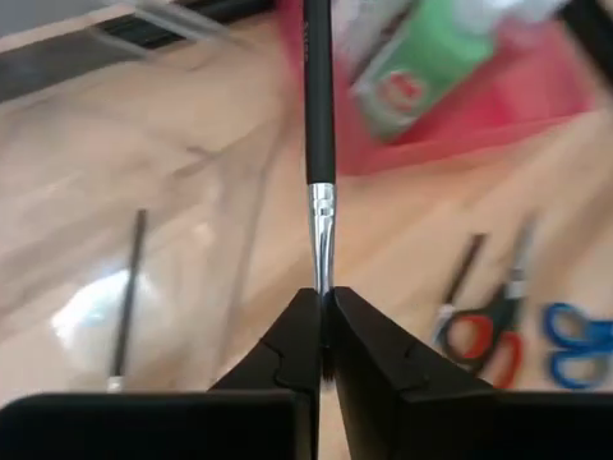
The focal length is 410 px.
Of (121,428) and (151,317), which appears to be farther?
(151,317)

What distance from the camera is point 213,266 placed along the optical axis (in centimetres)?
28.4

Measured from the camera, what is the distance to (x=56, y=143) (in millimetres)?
270

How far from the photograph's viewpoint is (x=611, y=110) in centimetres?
52.0

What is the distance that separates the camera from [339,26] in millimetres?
297

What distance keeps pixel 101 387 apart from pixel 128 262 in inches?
3.02

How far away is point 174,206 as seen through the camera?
0.286 meters

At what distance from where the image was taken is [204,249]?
285mm

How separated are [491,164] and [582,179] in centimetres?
12.9

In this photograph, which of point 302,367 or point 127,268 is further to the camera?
point 127,268

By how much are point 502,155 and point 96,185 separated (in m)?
0.373

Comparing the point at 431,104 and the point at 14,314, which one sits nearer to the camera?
the point at 14,314

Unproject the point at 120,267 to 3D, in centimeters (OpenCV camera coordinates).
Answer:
(-12.0, 2.4, 26.1)

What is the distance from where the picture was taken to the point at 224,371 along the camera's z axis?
266mm

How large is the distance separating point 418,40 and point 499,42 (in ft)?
0.181

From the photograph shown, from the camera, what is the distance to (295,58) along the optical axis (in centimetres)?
35.8

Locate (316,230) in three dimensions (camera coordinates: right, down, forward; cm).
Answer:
(0.2, 0.0, 10.4)

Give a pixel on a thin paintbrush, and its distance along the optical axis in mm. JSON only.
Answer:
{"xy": [321, 142], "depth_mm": 104}
